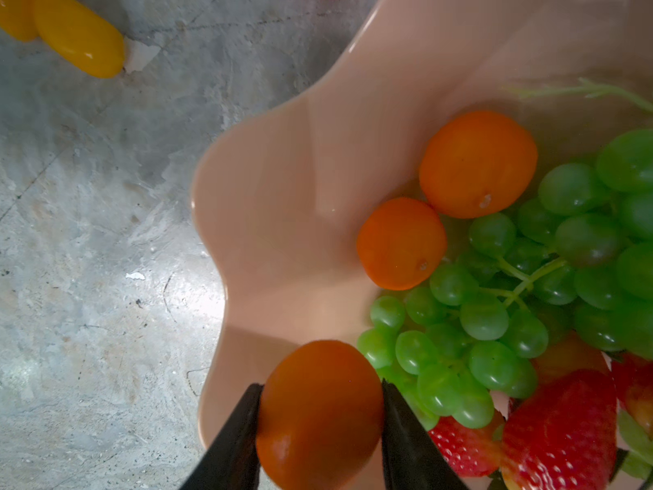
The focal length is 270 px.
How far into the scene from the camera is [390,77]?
3.79 inches

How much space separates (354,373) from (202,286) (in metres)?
0.118

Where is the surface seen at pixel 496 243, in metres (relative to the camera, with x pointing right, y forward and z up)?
(0.075, 0.125, 0.001)

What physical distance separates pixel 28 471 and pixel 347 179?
0.306 meters

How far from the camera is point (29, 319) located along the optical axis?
0.549ft

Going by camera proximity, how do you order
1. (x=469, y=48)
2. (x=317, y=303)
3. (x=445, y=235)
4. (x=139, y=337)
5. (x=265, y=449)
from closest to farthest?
(x=265, y=449) → (x=469, y=48) → (x=445, y=235) → (x=317, y=303) → (x=139, y=337)

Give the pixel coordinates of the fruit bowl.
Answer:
(277,212)

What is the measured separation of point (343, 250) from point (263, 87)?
8.7cm

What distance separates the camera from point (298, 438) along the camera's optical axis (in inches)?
2.90

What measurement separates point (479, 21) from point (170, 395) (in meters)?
0.243

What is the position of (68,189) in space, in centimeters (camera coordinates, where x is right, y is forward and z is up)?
(-14.5, 14.8, 2.9)

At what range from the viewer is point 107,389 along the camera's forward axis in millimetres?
181

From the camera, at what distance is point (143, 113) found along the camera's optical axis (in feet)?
0.458

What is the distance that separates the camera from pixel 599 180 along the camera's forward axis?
0.100m

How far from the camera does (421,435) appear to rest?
0.238 ft

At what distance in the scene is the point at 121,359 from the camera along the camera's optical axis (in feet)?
0.576

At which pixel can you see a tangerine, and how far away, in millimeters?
(320, 419), 75 millimeters

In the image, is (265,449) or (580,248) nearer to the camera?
(265,449)

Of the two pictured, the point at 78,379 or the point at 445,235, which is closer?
the point at 445,235
